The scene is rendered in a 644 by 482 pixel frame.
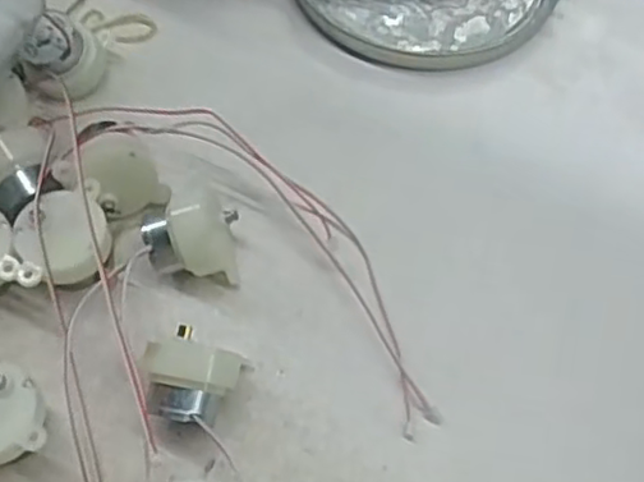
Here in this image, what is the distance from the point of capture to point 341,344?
0.29 m

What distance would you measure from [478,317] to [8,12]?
20.2 centimetres

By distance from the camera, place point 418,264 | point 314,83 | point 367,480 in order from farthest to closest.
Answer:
1. point 314,83
2. point 418,264
3. point 367,480

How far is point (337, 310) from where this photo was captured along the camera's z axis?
298 mm

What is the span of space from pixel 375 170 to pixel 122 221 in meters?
0.10

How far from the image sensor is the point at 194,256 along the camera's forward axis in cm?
28.2

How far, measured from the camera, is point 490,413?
0.915 feet

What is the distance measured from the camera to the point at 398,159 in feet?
1.08

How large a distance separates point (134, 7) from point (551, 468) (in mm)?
266

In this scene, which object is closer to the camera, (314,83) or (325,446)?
(325,446)

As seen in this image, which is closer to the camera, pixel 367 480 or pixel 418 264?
pixel 367 480

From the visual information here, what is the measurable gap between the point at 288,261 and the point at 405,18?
0.14m

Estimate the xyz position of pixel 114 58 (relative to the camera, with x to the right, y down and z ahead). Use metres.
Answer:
(-0.091, -0.080, 0.352)

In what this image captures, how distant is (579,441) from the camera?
0.28 m

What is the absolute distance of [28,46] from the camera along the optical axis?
12.70 inches

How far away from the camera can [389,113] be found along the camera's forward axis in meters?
0.34

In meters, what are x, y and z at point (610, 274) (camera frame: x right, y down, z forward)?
(0.109, 0.013, 0.303)

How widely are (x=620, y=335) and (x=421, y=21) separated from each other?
0.553ft

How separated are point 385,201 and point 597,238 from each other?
8.4 cm

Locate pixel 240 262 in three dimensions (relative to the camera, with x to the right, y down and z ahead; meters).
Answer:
(-0.031, 0.008, 0.308)

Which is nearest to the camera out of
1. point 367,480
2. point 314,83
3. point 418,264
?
point 367,480

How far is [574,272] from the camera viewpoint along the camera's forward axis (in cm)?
30.4

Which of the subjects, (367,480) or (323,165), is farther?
(323,165)
